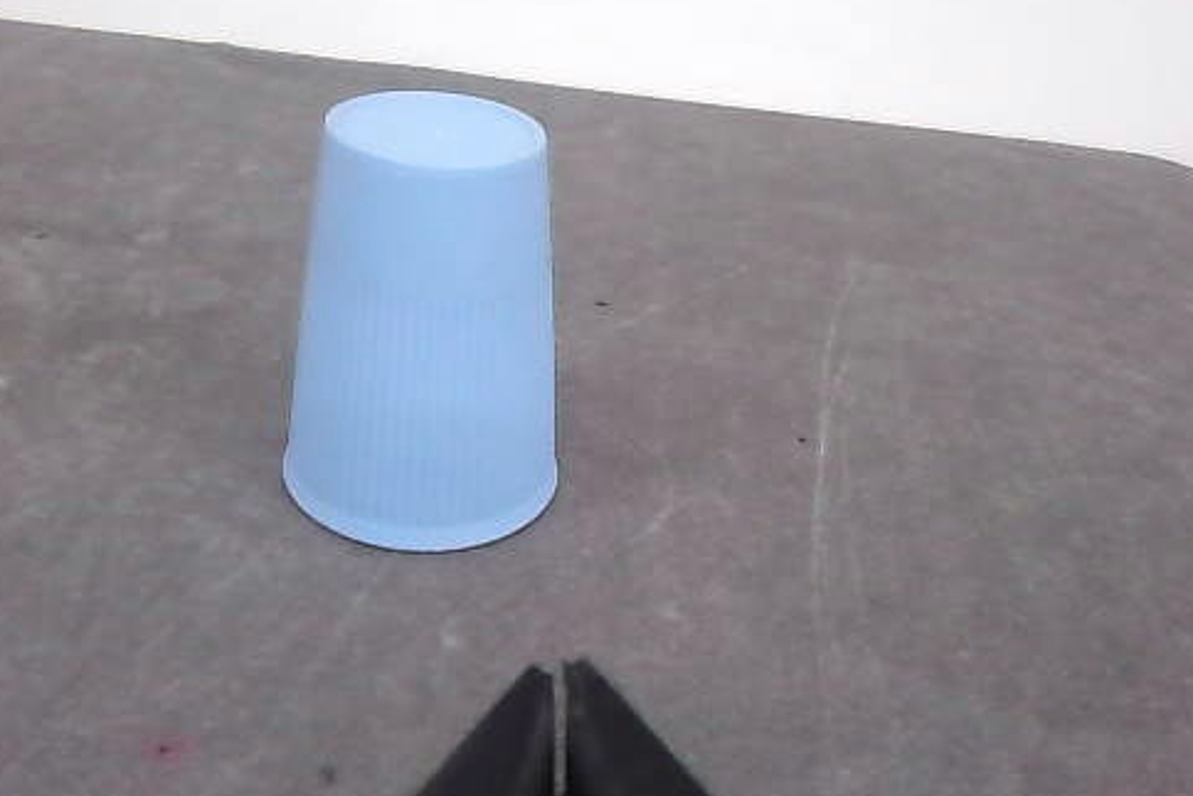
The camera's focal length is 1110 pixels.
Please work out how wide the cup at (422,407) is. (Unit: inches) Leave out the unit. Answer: 2.6
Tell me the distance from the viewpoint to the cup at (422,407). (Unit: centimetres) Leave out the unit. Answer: 29.3
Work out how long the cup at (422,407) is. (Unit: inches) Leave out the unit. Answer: 4.9
